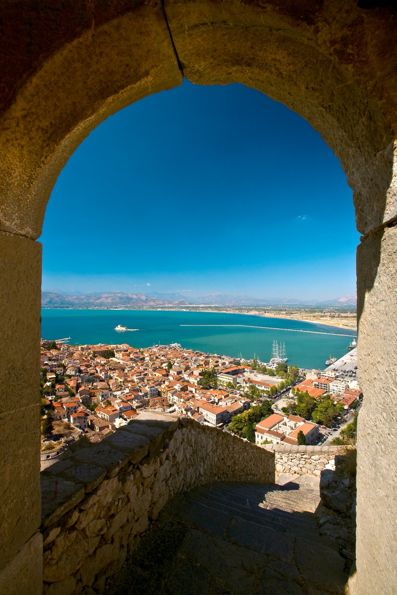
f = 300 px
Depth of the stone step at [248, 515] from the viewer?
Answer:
About 3.06 meters.
